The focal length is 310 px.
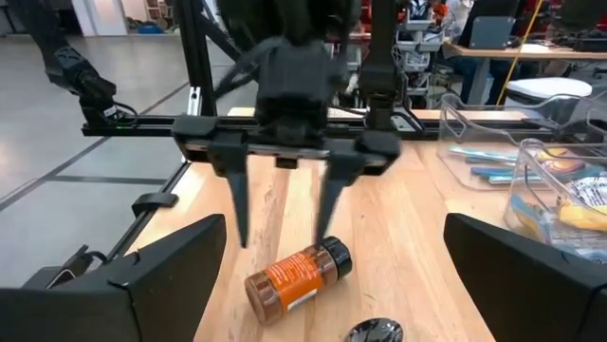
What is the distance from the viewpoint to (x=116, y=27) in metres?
4.980

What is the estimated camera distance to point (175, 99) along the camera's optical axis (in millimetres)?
3283

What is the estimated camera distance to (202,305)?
0.089 m

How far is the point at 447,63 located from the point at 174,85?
2992 millimetres

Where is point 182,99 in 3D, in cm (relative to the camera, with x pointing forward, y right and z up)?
(327.6, -131.9, 78.3)

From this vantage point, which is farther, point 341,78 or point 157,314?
point 341,78

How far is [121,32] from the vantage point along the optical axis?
16.545ft

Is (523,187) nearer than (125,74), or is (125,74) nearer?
(523,187)

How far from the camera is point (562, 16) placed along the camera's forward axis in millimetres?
2127

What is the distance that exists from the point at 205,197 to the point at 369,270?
0.266 meters

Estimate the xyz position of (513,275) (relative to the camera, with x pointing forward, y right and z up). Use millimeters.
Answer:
(75, 52, -26)

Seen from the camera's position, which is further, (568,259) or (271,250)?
(271,250)

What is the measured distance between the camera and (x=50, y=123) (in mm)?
2800

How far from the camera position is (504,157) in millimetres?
540

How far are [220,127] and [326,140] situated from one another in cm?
8.6

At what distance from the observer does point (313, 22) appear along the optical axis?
232 mm

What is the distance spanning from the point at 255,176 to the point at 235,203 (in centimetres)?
29.1
